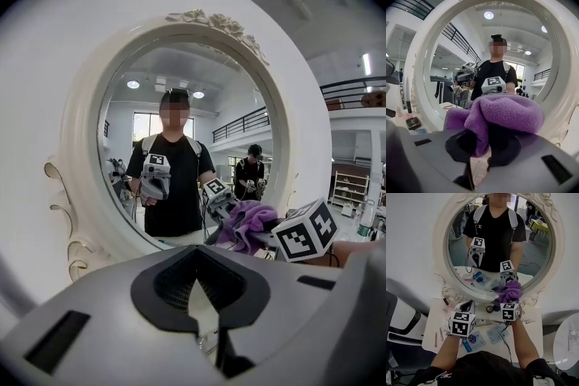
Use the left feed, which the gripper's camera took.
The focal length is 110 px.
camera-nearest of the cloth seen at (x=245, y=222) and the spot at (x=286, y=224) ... the spot at (x=286, y=224)
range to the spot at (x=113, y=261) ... 6.1 inches
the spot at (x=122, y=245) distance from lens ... 6.1 inches
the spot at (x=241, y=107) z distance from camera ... 153.0 inches
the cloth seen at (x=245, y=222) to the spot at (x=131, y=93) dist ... 256.6 inches
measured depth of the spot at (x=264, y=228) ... 9.6 inches
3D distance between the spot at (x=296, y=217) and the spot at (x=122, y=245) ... 10.6 inches
